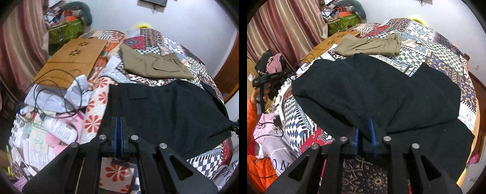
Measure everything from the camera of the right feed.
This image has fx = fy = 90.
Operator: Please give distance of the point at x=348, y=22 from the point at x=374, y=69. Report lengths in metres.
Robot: 1.543 m
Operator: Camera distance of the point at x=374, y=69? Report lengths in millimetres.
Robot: 225 mm
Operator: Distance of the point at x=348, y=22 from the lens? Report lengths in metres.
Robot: 1.132 m
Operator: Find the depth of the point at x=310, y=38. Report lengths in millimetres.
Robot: 1172 mm
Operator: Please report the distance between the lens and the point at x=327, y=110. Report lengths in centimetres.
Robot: 16.1 cm
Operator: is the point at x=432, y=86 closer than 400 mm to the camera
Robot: Yes
